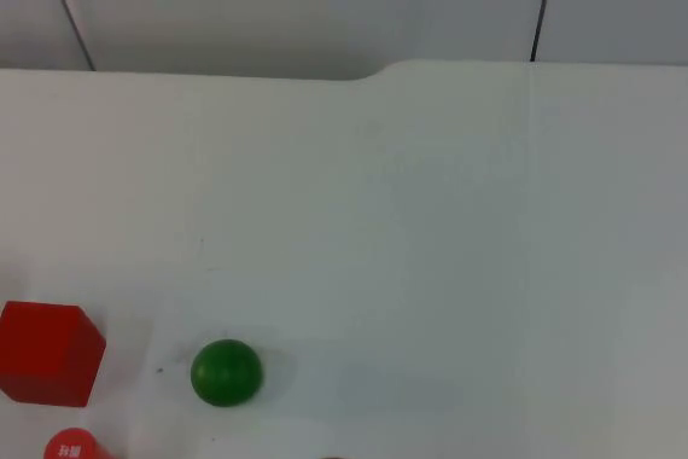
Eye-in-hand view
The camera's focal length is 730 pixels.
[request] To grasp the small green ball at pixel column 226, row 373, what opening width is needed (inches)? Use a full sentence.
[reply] The span of the small green ball at pixel column 226, row 373 from edge to edge is 1.8in.
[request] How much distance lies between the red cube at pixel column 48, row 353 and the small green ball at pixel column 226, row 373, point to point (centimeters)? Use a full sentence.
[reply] The actual distance between the red cube at pixel column 48, row 353 and the small green ball at pixel column 226, row 373 is close to 10.5cm.
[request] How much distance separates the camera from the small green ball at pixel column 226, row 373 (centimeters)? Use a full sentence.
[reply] The camera is separated from the small green ball at pixel column 226, row 373 by 45.5cm.
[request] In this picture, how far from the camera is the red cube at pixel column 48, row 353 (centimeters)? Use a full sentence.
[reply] The distance between the lens and the red cube at pixel column 48, row 353 is 44.7cm.
